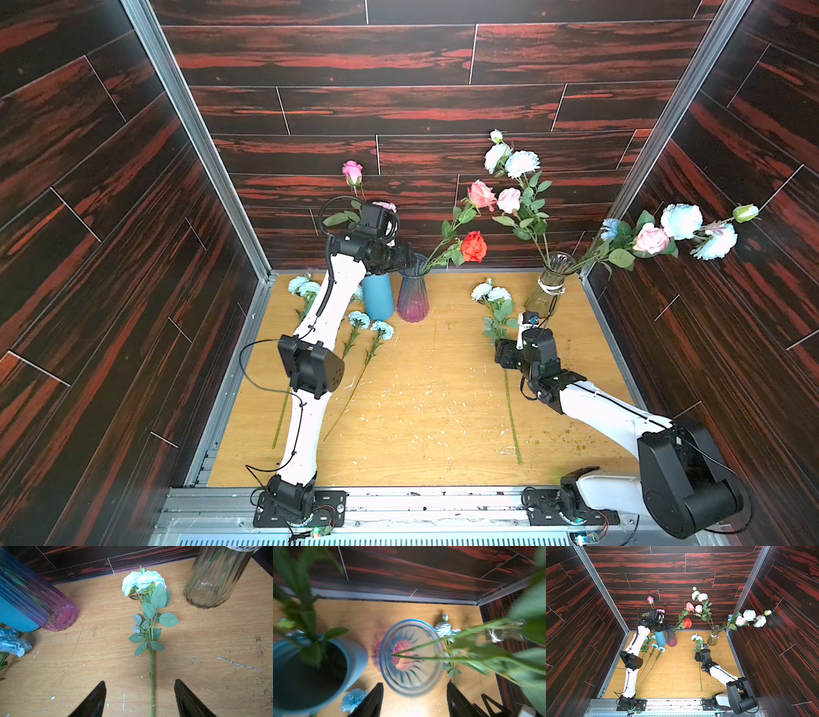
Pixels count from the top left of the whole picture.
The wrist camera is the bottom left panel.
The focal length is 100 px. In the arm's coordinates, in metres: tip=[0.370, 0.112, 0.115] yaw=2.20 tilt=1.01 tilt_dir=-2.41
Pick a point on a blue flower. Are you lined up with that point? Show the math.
Blue flower: at (144, 581)
Where the gripper would land, going straight down: (147, 688)
Gap right in the image ≈ 0.007 m, after correcting for the viewing angle (in raw pixels, the point is left of the landing spot)
Gap up in the image ≈ 0.207 m
Image right, in the arm's axes = (cos(yaw), sin(yaw)) = (cos(2.20), sin(2.20)) = (-0.589, 0.808)
Image up, in the arm's axes = (-sin(yaw), cos(yaw)) = (-0.808, -0.589)
Move = gap right × image right + gap up × image up = 0.007 × (-0.589, 0.808) + 0.207 × (-0.808, -0.589) = (-0.171, -0.116) m
New position = tip + move = (0.370, 0.112) + (-0.171, -0.116) = (0.199, -0.004) m
Length of the move = √((-0.171)² + (-0.116)²) = 0.207 m
Lined up (within 0.02 m)? 0.207 ≥ 0.02, so no
